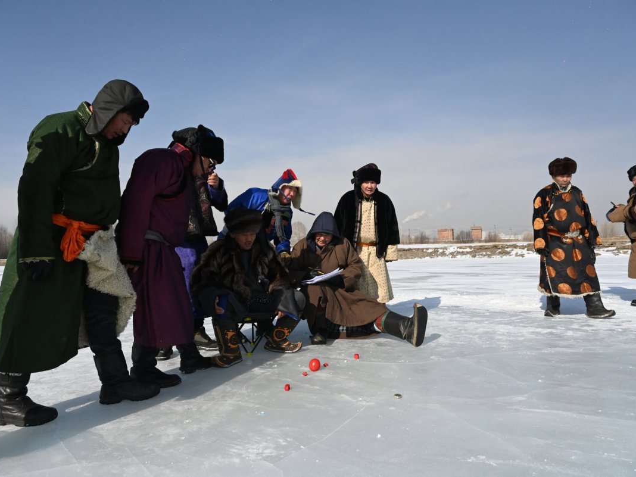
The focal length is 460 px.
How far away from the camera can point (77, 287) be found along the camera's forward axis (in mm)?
2203

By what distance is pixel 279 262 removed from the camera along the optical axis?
11.8ft

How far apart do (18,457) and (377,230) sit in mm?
3392

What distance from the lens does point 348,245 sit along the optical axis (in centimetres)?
411

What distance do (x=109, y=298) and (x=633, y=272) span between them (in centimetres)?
565

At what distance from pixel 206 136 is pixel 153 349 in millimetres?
1307

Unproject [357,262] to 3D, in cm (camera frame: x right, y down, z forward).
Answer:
(34, 21, 407)

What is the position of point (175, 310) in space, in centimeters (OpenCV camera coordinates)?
(-80, 40, 256)

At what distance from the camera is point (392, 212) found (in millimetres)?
4650

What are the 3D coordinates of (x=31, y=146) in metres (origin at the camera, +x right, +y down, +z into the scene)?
(-1.28, -0.41, 2.03)

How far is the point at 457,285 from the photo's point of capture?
318 inches

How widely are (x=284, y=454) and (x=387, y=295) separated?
2.92 m

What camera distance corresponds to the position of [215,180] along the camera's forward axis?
12.1 ft

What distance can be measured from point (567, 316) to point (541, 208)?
1.16 meters

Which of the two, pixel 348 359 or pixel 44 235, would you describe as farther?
pixel 348 359

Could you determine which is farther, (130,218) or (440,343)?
(440,343)

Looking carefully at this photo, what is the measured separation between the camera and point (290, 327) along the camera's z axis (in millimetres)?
3474

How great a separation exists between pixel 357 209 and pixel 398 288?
12.0 feet

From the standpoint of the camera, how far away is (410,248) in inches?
1028

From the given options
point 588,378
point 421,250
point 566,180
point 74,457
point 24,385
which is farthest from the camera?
point 421,250

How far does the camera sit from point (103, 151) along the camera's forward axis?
2.26 metres

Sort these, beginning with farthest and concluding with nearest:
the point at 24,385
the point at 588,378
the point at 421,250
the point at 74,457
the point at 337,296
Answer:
the point at 421,250 → the point at 337,296 → the point at 588,378 → the point at 24,385 → the point at 74,457
